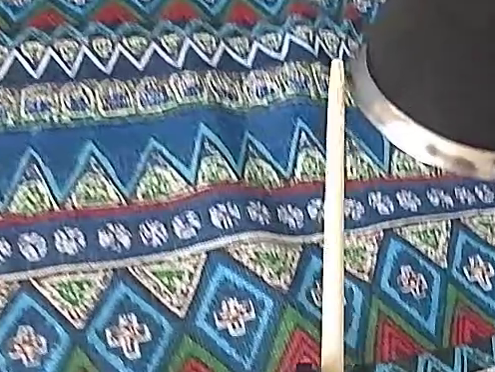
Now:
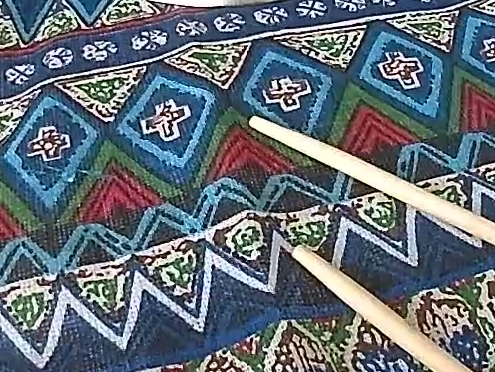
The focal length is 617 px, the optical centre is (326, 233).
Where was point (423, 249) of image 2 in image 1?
out of view
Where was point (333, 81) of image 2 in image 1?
out of view
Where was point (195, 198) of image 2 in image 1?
out of view
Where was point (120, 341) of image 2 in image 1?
out of view
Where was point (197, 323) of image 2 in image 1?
out of view
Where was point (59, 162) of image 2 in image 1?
[426, 296]
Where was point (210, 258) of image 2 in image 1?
out of view
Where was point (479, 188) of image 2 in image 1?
out of view
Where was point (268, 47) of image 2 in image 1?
out of view
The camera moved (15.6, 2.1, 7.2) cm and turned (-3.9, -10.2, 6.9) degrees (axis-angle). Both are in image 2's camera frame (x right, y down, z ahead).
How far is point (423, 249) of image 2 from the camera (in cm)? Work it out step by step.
Match in image 1: out of view, so can't triangulate
Depth by eye ≈ 14.7 cm
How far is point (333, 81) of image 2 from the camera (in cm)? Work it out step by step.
Match in image 1: out of view, so can't triangulate
Depth by eye ≈ 18.2 cm
